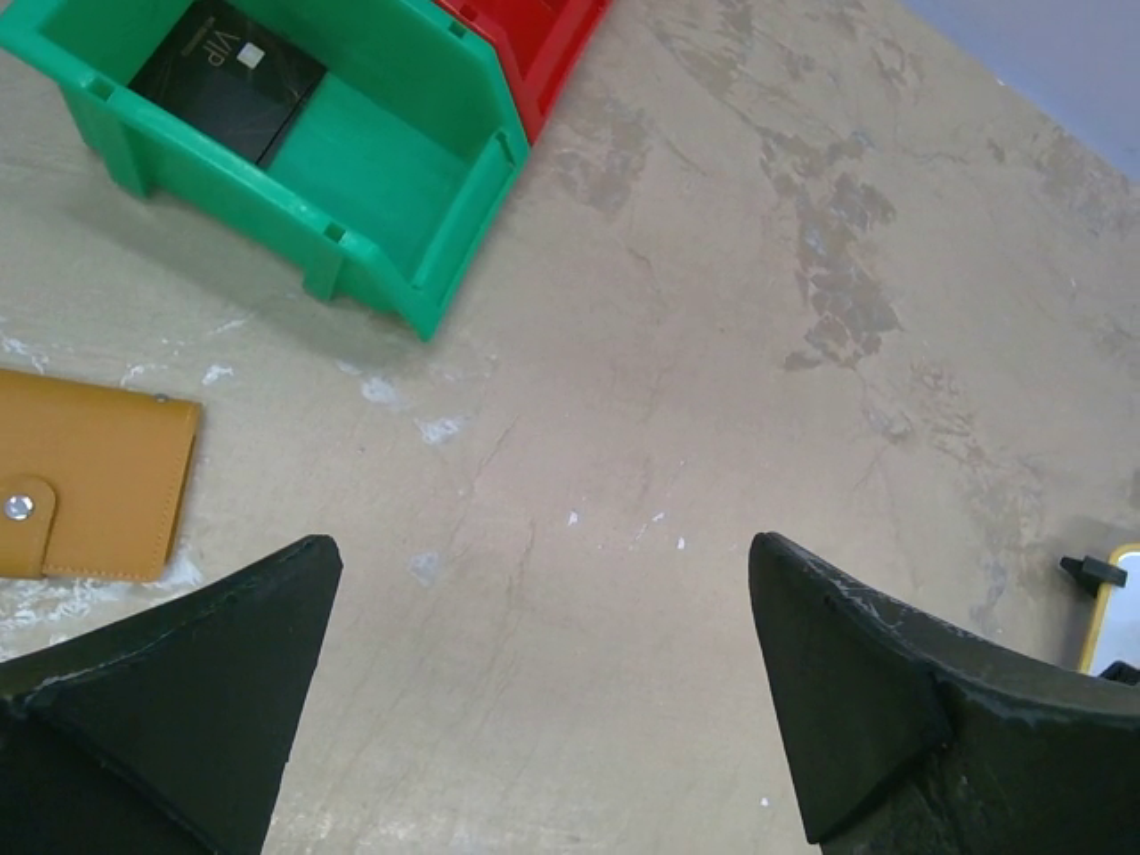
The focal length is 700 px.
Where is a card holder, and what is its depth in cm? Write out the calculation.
Location: (93, 455)
Edge pixels: (69, 576), (101, 387)
Apparent size = sqrt((101 - 69)**2 + (576 - 387)**2) = 192 px
Actual size ~ 7.8 cm
Depth = focal length * actual size / apparent size = 700 * 7.8 / 192 = 28.4 cm
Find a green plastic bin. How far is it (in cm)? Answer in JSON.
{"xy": [382, 191], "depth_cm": 35.8}
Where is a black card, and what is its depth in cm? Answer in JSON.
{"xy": [236, 81], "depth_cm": 32.9}
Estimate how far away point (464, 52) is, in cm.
30.5
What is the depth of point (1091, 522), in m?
0.574
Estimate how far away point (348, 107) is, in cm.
35.5
